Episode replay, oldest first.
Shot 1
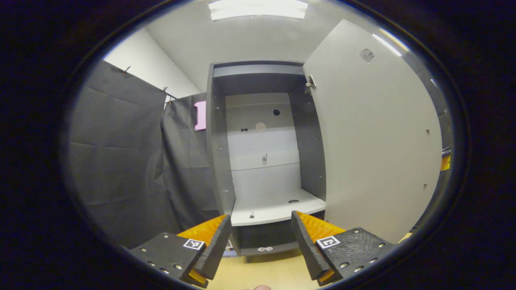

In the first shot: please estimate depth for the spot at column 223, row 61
38.8 cm.
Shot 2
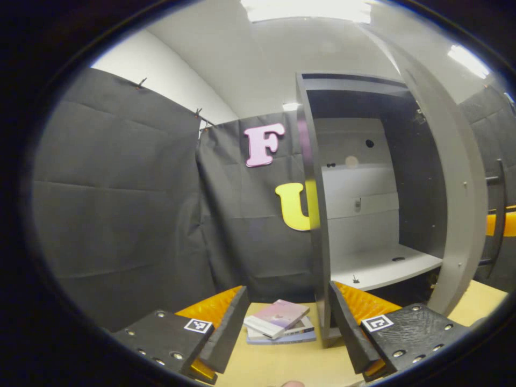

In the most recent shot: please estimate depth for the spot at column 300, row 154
105.2 cm.
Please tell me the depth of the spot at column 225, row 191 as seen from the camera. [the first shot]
41.9 cm.
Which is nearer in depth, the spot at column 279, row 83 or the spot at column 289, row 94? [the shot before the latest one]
The spot at column 279, row 83.
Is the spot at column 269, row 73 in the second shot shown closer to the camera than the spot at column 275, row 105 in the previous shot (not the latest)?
No.
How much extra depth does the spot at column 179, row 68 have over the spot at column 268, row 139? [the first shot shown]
99.6 cm.
